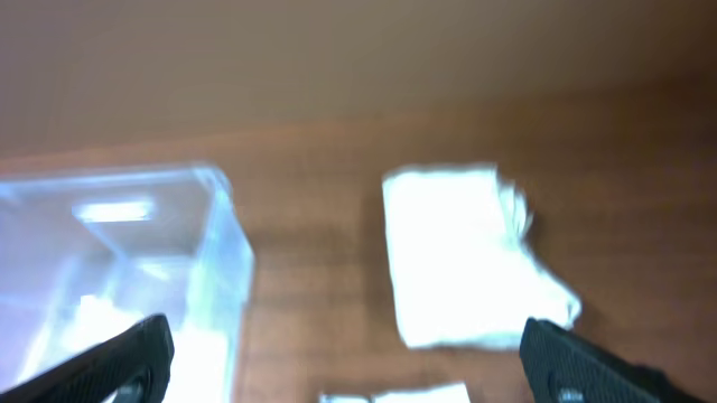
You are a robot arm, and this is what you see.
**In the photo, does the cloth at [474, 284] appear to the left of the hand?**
nope

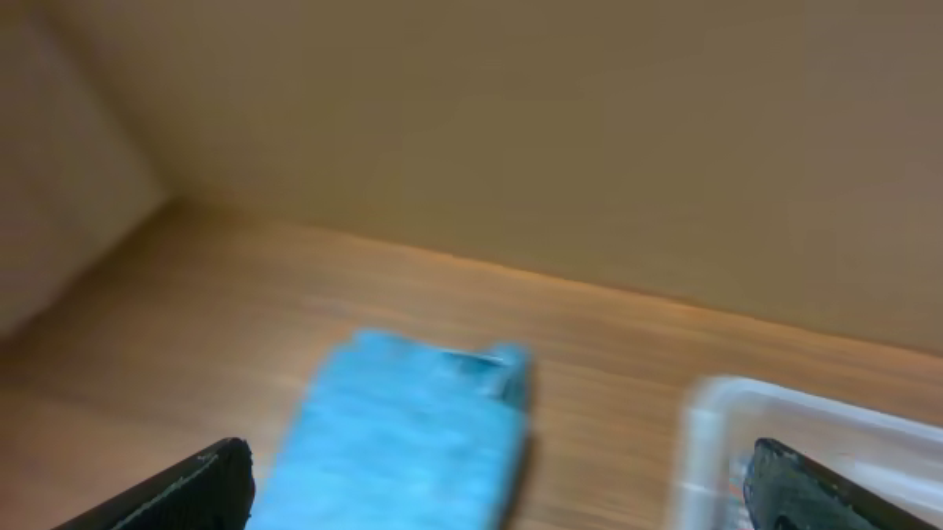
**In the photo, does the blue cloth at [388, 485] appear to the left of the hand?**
yep

